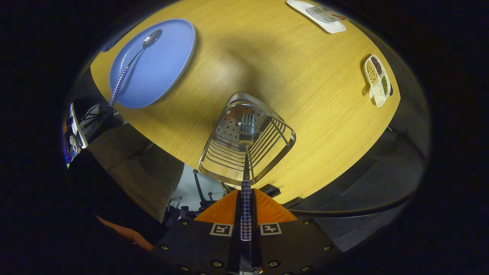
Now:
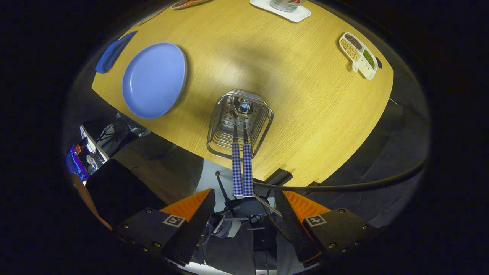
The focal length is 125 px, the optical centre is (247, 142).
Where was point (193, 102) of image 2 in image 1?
[185, 97]
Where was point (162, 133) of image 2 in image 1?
[142, 129]
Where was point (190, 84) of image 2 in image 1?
[188, 74]
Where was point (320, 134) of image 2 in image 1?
[317, 155]
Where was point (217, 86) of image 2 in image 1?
[220, 83]
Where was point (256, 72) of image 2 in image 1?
[273, 76]
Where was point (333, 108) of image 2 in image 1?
[338, 131]
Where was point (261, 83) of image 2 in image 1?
[274, 90]
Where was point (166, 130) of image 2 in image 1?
[147, 127]
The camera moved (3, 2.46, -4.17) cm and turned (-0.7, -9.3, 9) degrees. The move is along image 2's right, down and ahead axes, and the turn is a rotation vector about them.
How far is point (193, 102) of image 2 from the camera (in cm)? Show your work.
Match in image 1: (185, 97)
Lens distortion: too large to triangulate
Depth ≈ 23.6 cm
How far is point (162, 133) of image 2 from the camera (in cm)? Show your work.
Match in image 1: (142, 129)
Lens distortion: too large to triangulate
Depth ≈ 28.1 cm
